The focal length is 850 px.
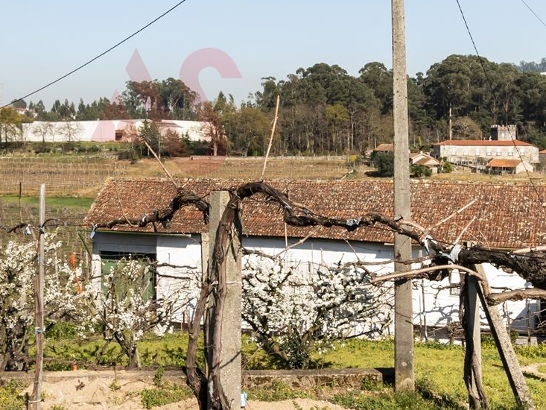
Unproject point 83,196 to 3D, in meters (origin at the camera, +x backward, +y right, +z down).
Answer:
(-53.14, -12.09, -0.46)

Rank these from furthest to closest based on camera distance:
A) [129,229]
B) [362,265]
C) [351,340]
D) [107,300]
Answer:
1. [129,229]
2. [351,340]
3. [107,300]
4. [362,265]

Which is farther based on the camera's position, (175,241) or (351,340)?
(175,241)

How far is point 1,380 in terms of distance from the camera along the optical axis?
1314cm

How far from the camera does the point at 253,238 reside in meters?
23.8

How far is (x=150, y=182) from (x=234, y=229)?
20171mm

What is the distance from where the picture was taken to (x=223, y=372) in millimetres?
7015

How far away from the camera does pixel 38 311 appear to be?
374 inches

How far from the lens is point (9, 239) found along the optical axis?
14751 mm

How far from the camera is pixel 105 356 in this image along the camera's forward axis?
1633cm

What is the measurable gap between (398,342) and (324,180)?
47.8ft

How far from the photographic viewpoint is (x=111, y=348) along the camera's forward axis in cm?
1755

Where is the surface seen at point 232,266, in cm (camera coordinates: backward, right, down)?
(-701, -34, 49)

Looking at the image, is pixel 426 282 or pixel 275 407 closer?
pixel 275 407

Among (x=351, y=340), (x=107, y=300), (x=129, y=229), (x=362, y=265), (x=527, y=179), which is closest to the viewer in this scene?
(x=362, y=265)

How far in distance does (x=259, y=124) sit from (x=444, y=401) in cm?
4905

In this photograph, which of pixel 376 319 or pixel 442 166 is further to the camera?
pixel 442 166

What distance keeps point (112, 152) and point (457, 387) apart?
2307 inches

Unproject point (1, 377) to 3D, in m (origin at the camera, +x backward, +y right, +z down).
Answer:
(-13.17, -4.28, 2.74)

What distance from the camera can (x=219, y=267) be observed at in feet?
22.8

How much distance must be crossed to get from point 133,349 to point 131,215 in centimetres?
1119

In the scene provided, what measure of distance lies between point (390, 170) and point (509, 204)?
40502 millimetres

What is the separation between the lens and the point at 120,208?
85.8 ft
